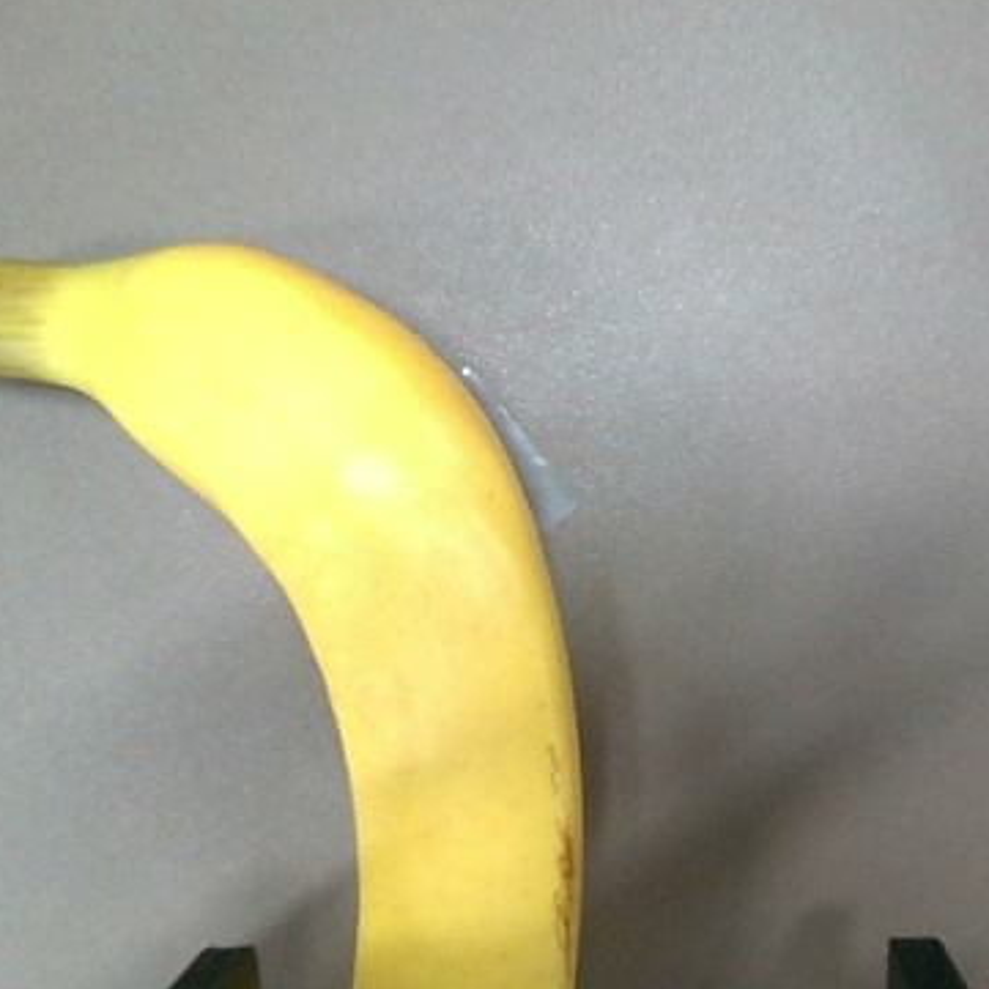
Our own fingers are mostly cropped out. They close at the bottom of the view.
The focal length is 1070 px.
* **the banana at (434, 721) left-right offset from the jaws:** Left: 17 mm.
